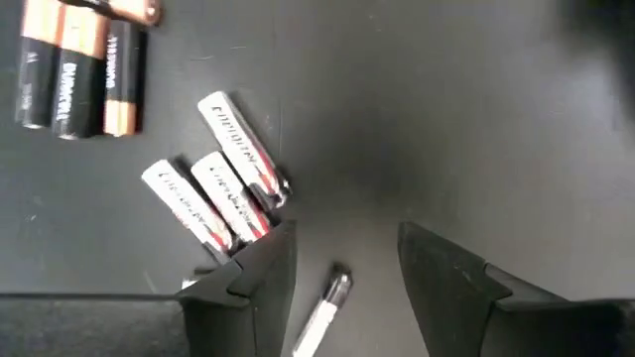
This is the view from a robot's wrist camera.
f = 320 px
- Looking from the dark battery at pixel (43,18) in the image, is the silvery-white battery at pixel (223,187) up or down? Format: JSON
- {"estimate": "down"}
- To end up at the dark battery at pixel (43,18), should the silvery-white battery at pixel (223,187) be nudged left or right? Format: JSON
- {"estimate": "left"}
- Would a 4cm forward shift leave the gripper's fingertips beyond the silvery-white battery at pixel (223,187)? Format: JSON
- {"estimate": true}
